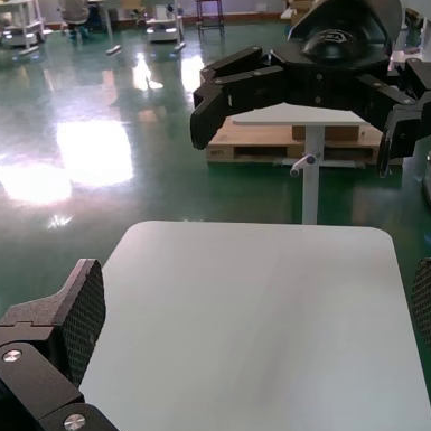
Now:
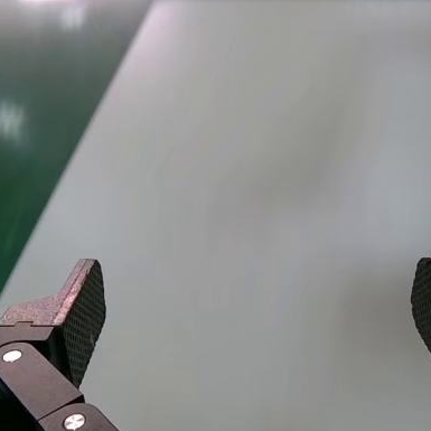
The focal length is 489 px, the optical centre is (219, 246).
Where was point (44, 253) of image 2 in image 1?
out of view
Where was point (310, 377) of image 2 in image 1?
out of view
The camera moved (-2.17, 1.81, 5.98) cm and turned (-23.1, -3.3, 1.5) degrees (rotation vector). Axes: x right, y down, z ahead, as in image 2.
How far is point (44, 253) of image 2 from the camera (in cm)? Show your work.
Same point in image 1: out of view, so can't triangulate
Estimated depth ~ 56.5 cm
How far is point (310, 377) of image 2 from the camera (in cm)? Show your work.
Same point in image 1: out of view, so can't triangulate
Estimated depth ~ 48.2 cm
